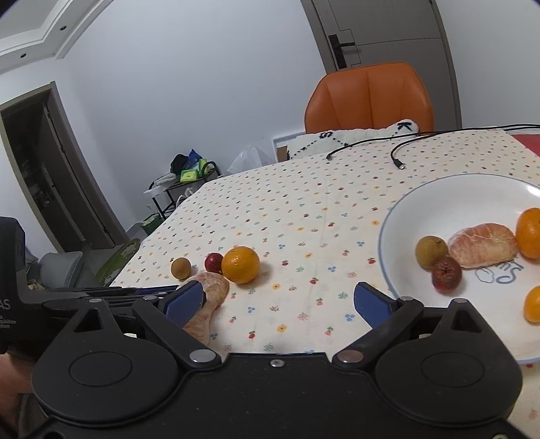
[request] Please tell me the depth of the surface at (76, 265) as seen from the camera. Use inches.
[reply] About 45.6 inches.
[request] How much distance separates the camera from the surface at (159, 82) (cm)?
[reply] About 163.4 centimeters.
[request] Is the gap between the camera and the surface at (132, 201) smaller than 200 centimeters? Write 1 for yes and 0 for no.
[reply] 0
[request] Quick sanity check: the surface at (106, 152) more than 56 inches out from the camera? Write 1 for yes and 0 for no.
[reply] 1
